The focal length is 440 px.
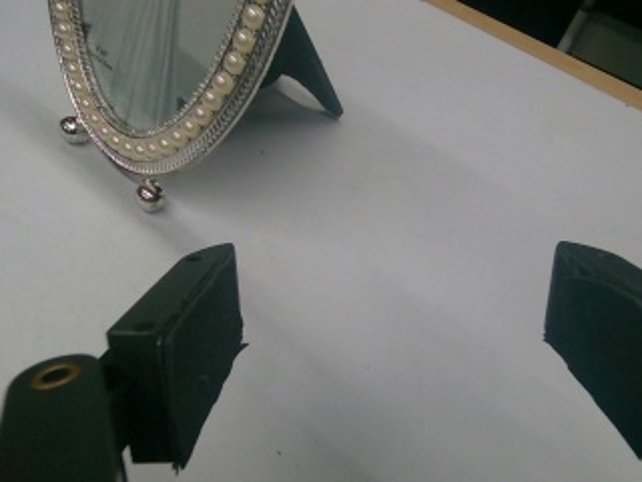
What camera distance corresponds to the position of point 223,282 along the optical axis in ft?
0.293

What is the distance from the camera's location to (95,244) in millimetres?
176

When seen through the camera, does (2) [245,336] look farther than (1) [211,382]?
Yes

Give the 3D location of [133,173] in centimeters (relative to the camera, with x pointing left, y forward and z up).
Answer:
(8.3, 20.1, 3.0)

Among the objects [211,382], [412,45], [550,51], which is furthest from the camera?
[550,51]

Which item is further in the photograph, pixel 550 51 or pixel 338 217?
pixel 550 51

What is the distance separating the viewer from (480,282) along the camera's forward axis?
0.640 ft

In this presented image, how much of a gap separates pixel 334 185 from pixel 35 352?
5.43 inches

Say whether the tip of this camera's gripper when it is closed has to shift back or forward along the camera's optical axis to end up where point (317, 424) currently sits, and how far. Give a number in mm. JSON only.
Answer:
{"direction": "forward", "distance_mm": 34}

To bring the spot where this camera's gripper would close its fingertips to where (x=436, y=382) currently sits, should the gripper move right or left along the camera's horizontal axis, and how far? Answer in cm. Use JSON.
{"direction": "right", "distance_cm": 2.6}

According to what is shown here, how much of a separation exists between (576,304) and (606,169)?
0.801 feet

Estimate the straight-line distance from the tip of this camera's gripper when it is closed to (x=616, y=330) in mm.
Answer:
53

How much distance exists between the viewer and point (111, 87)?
0.618ft

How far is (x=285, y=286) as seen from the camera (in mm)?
178

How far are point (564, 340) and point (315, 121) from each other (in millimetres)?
194

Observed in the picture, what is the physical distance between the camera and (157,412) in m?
0.067

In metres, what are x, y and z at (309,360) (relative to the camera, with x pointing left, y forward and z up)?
(0.004, 0.159, -0.043)

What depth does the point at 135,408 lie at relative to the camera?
6.8 cm

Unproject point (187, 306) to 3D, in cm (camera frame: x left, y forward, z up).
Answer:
(2.2, 7.4, -1.1)

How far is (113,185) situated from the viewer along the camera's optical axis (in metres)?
0.197

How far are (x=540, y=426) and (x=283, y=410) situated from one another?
0.313 feet

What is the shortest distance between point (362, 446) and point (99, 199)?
5.68 inches

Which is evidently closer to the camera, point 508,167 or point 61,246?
point 61,246

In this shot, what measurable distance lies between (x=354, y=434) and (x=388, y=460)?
14mm

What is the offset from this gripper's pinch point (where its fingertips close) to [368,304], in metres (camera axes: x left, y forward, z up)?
(-0.002, 0.067, -0.019)

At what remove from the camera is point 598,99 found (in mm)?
335

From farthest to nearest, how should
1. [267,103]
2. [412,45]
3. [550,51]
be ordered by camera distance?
[550,51]
[412,45]
[267,103]
